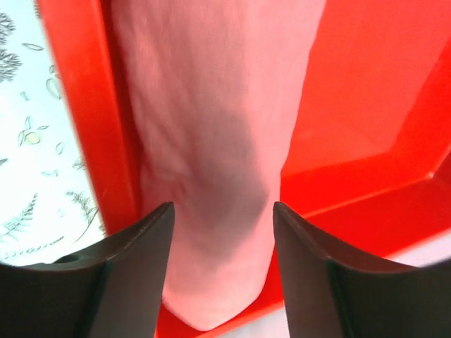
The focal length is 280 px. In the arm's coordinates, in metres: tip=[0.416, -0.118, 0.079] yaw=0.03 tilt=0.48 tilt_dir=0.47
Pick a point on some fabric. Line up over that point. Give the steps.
Fabric: at (216, 68)
Going straight down, the gripper lands at: (223, 207)
Offset right in the picture ≈ 0.001 m
Offset up in the picture ≈ 0.071 m
Picture right, in the arm's axes = (cos(yaw), sin(yaw)) = (cos(0.03), sin(0.03)) = (1.000, 0.030)
Picture up, in the arm's axes = (-sin(yaw), cos(yaw)) = (-0.030, 1.000)
Move = offset right × picture right + offset up × picture up = 0.001 × (1.000, 0.030) + 0.071 × (-0.030, 1.000) = (-0.001, 0.071) m
Goal = tip + move = (0.416, -0.118) + (-0.001, 0.071) = (0.415, -0.047) m
Distance to move = √((-0.001)² + 0.071²) = 0.071 m
Already lined up (within 0.02 m)? 0.071 ≥ 0.02, so no
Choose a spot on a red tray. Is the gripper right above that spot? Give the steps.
Red tray: at (367, 175)
Going straight down, the gripper lands at: (223, 207)
Offset right in the picture ≈ 0.207 m
Offset up in the picture ≈ -0.094 m (as if seen from straight overhead; perspective puts the point's pixel above the landing spot)
Picture right, in the arm's axes = (cos(yaw), sin(yaw)) = (cos(0.03), sin(0.03)) = (1.000, 0.030)
Picture up, in the arm's axes = (-sin(yaw), cos(yaw)) = (-0.030, 1.000)
Move = offset right × picture right + offset up × picture up = 0.207 × (1.000, 0.030) + (-0.094) × (-0.030, 1.000) = (0.210, -0.088) m
Goal = tip + move = (0.416, -0.118) + (0.210, -0.088) = (0.626, -0.206) m
Distance to move = √(0.210² + (-0.088)²) = 0.228 m
Lined up (within 0.02 m)? 0.228 ≥ 0.02, so no
